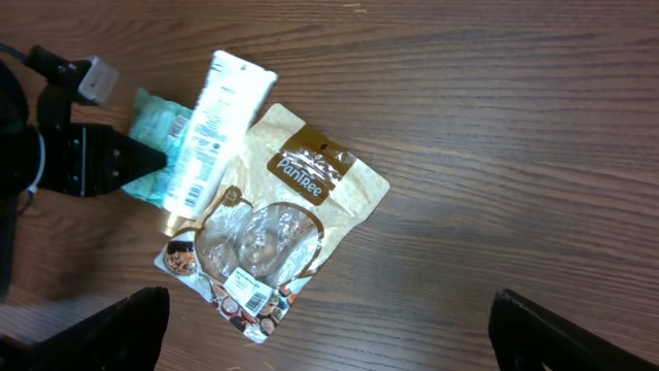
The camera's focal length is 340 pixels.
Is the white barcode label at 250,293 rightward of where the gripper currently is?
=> no
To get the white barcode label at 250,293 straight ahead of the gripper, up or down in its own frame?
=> down
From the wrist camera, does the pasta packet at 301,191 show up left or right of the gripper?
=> left
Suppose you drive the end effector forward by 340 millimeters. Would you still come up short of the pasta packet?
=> no
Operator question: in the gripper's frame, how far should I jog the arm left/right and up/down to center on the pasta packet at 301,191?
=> left by 28 millimeters, then down by 80 millimeters
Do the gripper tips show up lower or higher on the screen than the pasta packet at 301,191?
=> lower
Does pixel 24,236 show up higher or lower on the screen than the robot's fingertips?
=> higher
